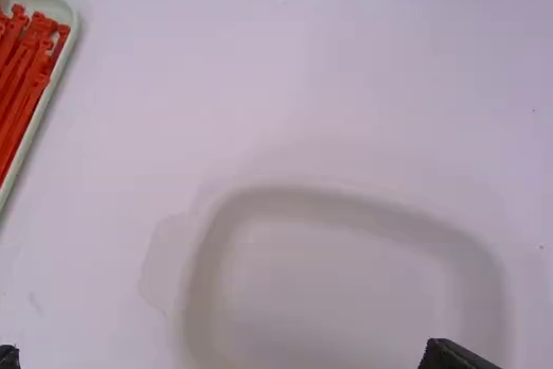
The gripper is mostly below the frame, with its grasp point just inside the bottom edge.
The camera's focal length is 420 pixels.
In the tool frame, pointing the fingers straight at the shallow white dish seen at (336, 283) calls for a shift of 3 in right and 4 in down.
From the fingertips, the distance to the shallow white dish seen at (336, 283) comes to 8 in.
